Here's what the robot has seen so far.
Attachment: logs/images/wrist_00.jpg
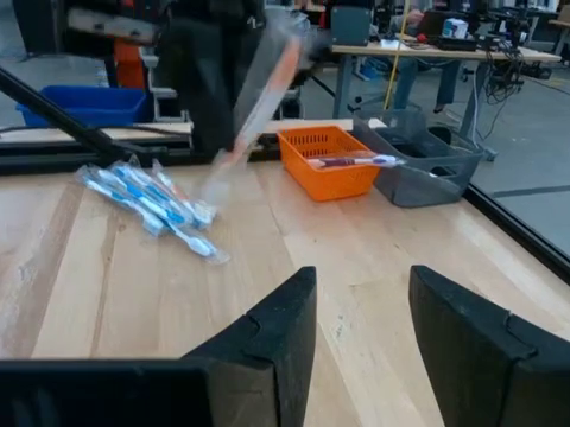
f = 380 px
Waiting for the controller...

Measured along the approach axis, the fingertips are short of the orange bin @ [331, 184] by 0.41 m.
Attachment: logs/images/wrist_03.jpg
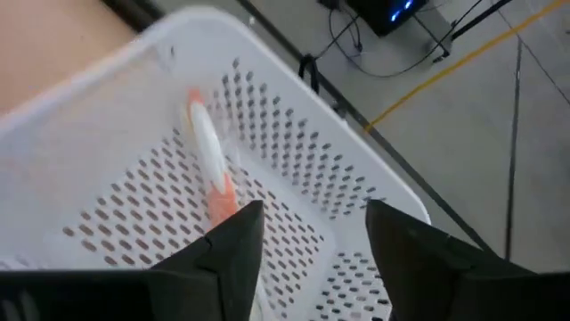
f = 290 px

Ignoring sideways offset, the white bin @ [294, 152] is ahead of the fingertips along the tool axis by 0.09 m.
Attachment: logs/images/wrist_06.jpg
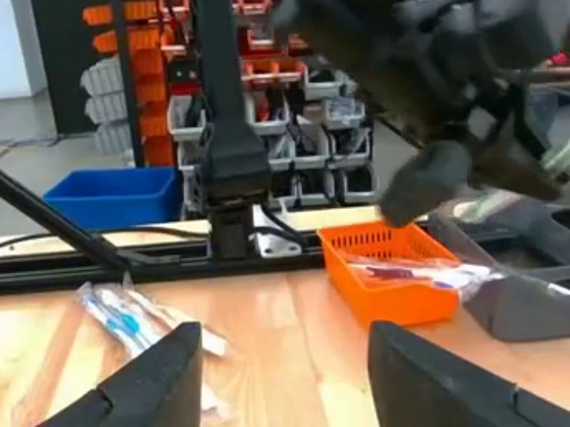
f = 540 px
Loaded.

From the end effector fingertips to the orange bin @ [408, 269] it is 0.44 m.
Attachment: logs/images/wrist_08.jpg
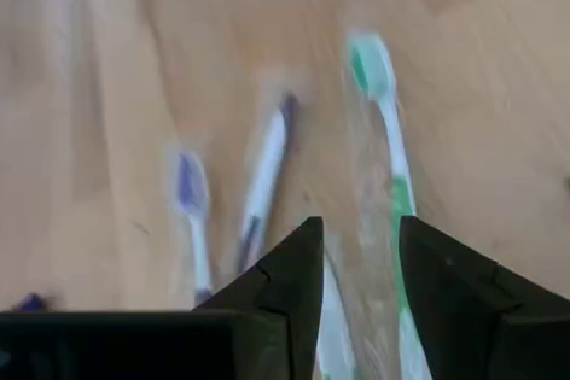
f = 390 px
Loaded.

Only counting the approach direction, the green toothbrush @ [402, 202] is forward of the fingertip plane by 0.04 m.
